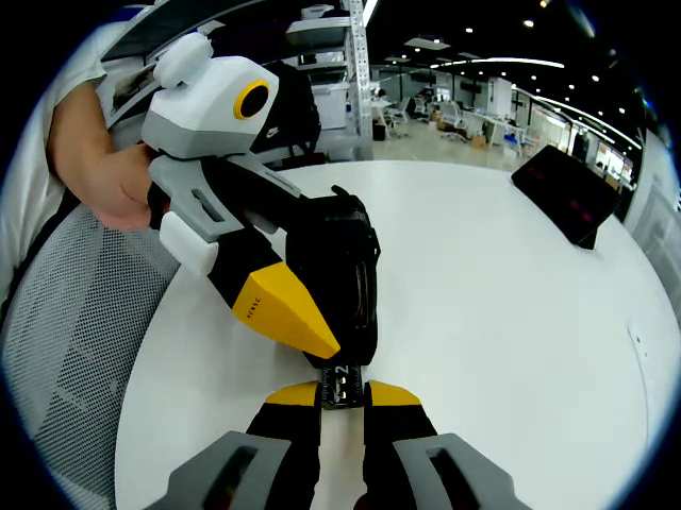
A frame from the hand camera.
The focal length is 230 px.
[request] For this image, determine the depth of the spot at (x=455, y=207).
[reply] about 27.5 cm
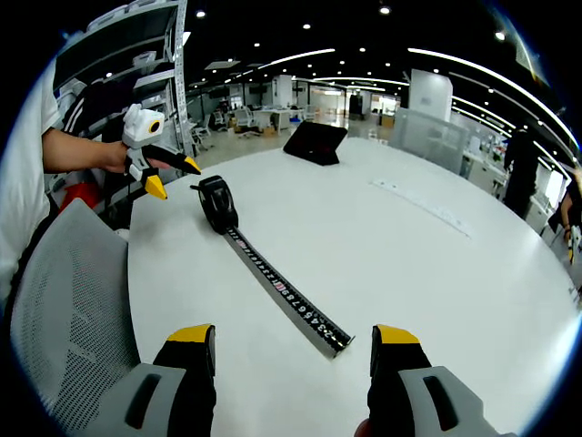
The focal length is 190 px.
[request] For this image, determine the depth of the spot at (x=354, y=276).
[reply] about 23.8 cm
